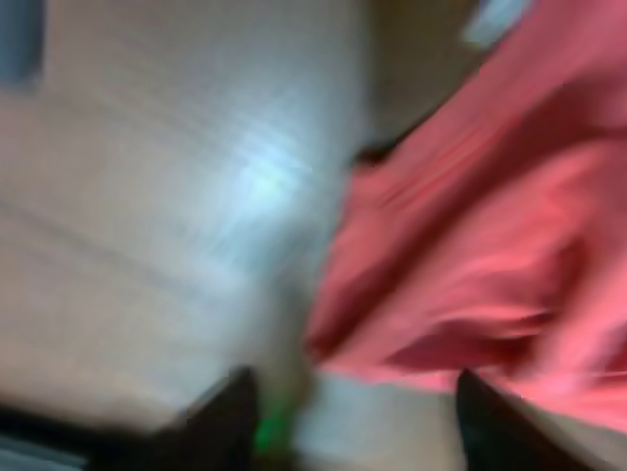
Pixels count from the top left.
### Is it the spot at pixel (302,262) or the spot at pixel (510,37) that's closer to the camera?
The spot at pixel (510,37)

### Can you tell how far the shirt seen at (589,196) is from the camera? [cm]
About 15.1 cm

### what is the distance from camera to the spot at pixel (257,279) minus the distance to the spot at pixel (297,182)
[cm]
About 2.7 cm

### camera distance: the spot at pixel (476,302) less than the spot at pixel (604,64)? (Y/N)
N

### Looking at this photo, what's the depth of the spot at pixel (174,272)? [cm]
About 21.2 cm

### If you stretched a string from the spot at pixel (604,64) straight to the shirt seen at (589,196), how long would it be? [cm]
About 4.7 cm

